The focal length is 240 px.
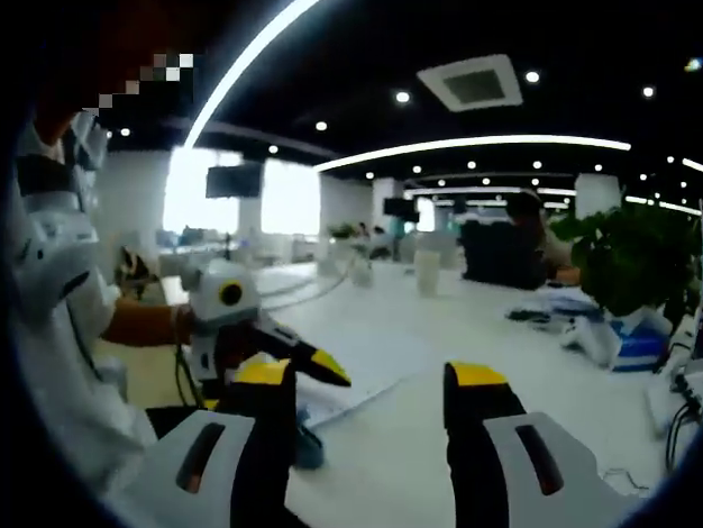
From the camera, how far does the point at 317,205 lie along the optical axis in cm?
574.6

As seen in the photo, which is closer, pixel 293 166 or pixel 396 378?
pixel 396 378

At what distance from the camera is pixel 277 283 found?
0.813m

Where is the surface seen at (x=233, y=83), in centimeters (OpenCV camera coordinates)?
(-140.9, -203.9, 190.0)

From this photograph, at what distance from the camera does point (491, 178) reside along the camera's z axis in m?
4.677

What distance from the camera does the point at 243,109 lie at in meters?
3.103

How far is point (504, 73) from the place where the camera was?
4.761ft

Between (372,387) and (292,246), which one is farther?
(292,246)

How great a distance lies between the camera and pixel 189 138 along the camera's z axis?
3142mm

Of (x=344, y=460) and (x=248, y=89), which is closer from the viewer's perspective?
(x=344, y=460)

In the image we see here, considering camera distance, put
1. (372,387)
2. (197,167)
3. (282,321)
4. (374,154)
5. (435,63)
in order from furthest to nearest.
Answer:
(374,154)
(197,167)
(435,63)
(282,321)
(372,387)

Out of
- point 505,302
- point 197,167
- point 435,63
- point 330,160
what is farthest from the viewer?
point 330,160

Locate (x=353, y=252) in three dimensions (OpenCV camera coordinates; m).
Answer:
(0.007, -0.047, 0.943)

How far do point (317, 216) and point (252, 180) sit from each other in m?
3.588

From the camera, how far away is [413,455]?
15.1cm

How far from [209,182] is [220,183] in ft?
0.437

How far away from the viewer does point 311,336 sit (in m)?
0.408

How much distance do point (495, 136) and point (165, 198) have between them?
19.755 ft

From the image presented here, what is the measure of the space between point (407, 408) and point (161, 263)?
2.616m

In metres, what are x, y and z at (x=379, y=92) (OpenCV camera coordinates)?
(0.353, -2.410, 2.717)

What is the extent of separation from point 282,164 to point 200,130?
2.256 metres

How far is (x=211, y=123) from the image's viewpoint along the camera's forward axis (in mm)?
3165

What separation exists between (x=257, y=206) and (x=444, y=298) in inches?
187.29
